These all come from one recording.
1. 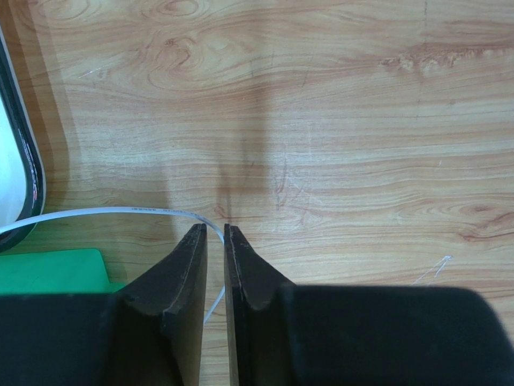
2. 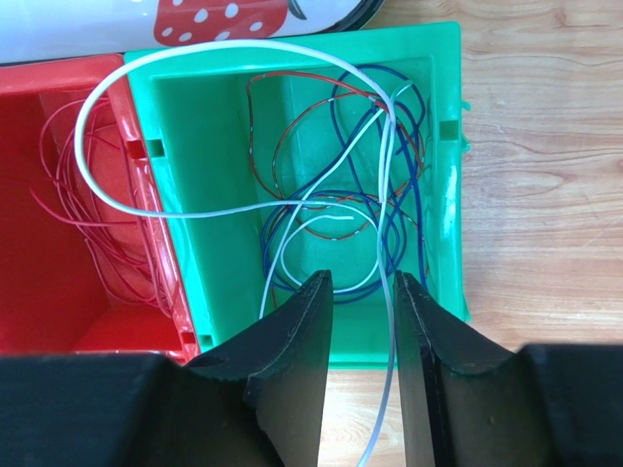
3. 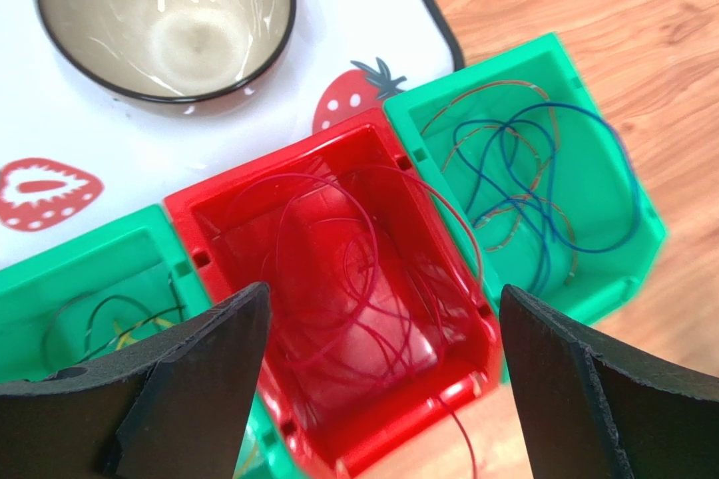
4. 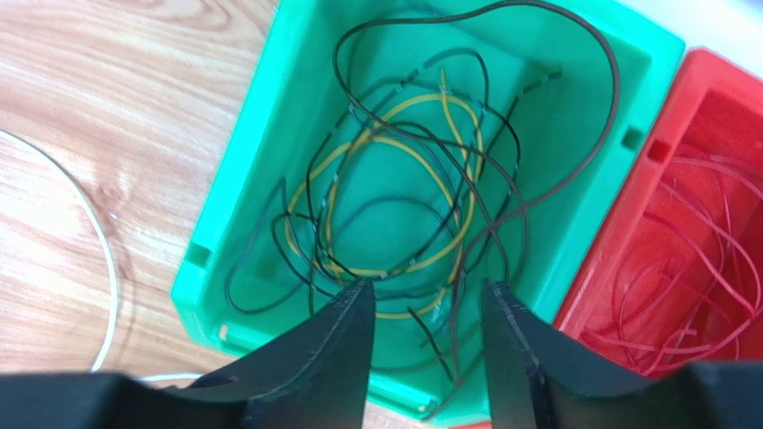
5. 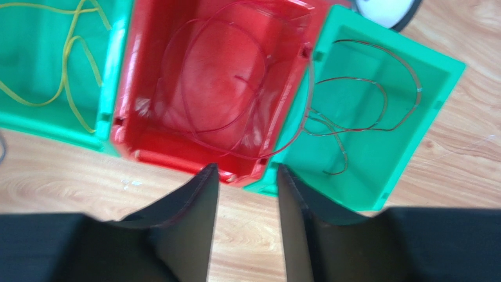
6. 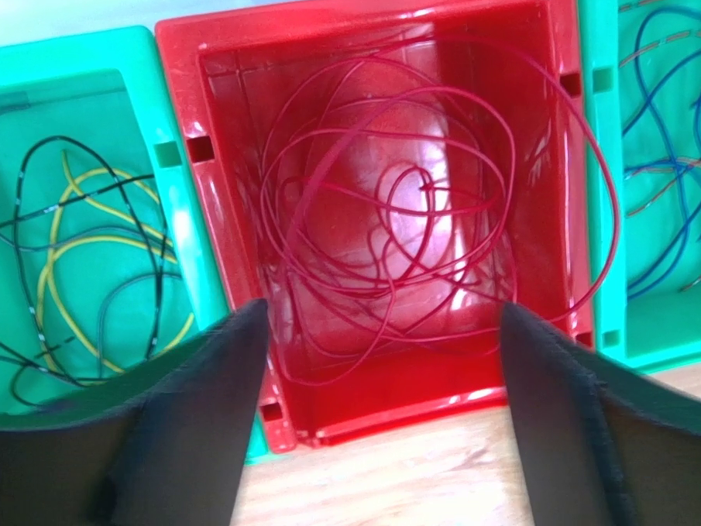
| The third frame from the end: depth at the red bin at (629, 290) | 25 cm |
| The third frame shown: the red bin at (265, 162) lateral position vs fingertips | 6 cm to the left |
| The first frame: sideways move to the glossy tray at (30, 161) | 8 cm to the left |
